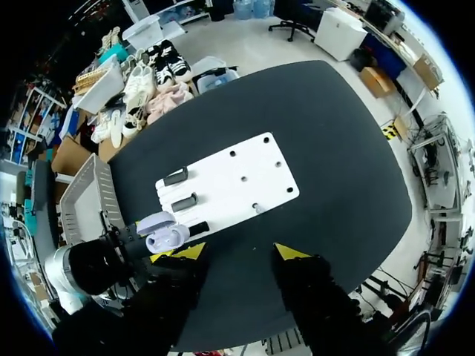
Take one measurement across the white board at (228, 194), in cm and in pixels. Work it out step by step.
True size ≈ 15.7 cm
Endpoints: (211, 156), (240, 221)
Size in pixels = √((240 - 211)² + (221 - 156)²) = 71 px
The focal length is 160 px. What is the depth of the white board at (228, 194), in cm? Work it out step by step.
Distance from the camera = focal length · true size / size in pixels = 160 · 15.7 / 71 = 35.4 cm
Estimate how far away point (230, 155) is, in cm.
33.4
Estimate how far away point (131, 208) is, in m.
0.35
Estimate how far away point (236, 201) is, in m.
0.33
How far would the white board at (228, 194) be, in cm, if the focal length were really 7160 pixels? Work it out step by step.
Distance from the camera = focal length · true size / size in pixels = 7160 · 15.7 / 71 = 1583.3 cm
